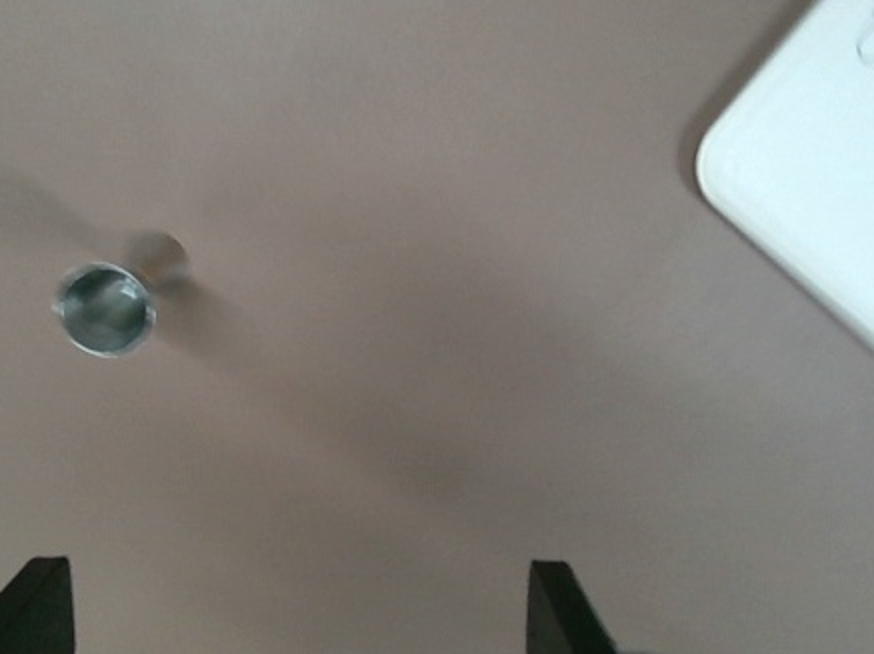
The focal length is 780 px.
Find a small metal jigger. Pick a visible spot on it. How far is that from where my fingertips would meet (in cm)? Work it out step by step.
Where the fingertips would meet: pixel (299, 605), depth ≈ 16.4 cm
Small metal jigger: pixel (105, 305), depth ≈ 39.8 cm
Ahead = object depth − fingertip depth = 39.8 − 16.4 = 23.4 cm
Right of the fingertips ≈ -11.5 cm
Down from the fingertips ≈ -6.6 cm
Total distance = √(ahead² + right² + down²) = √(23.4² + (-11.5)² + (-6.6)²) = 26.9 cm
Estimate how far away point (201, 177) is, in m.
0.48
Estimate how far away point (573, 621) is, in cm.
12.5
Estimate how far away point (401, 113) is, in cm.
47.4
